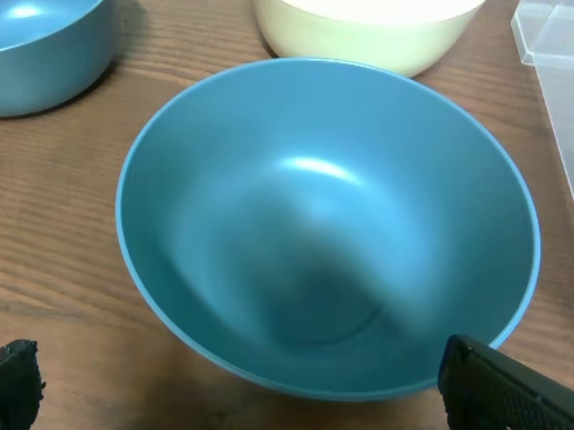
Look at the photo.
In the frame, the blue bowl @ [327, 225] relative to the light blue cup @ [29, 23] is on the right.
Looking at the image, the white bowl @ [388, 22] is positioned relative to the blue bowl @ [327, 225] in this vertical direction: up.
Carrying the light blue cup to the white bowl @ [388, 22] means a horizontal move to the right in the frame.
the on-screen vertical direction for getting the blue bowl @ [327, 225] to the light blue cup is up
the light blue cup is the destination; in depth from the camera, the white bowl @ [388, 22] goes farther
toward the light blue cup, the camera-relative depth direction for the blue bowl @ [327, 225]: farther
